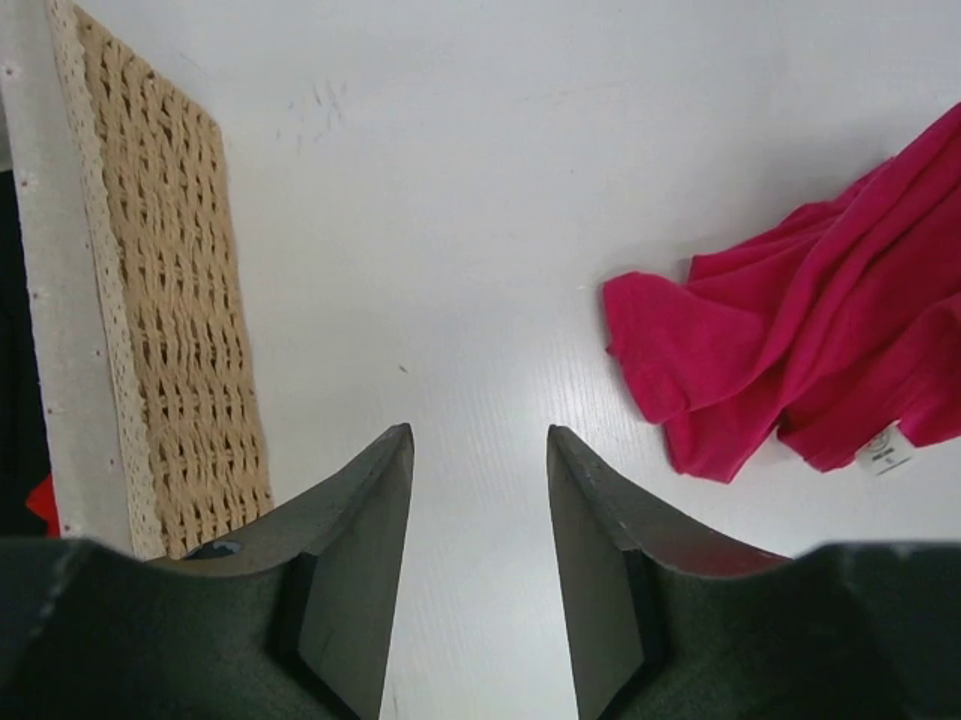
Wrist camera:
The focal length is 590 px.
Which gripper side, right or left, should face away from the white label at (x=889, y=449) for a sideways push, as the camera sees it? left
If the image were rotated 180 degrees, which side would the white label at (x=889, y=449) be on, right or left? left
